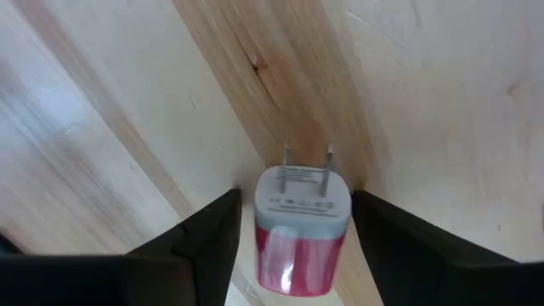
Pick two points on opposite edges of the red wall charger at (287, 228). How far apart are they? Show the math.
Actual size ≈ 2.8 cm
Endpoints: (255, 223), (344, 237)
Size in pixels = sqrt((344 - 255)^2 + (237 - 223)^2) = 90 px
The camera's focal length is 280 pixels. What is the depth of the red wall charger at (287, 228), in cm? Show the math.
Distance from the camera = focal length * actual size / size in pixels = 280 * 2.8 / 90 = 8.7 cm
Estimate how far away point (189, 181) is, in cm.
10.4
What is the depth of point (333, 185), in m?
0.089
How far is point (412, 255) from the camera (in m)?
0.068
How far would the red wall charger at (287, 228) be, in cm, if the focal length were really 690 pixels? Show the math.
Distance from the camera = focal length * actual size / size in pixels = 690 * 2.8 / 90 = 21.5 cm
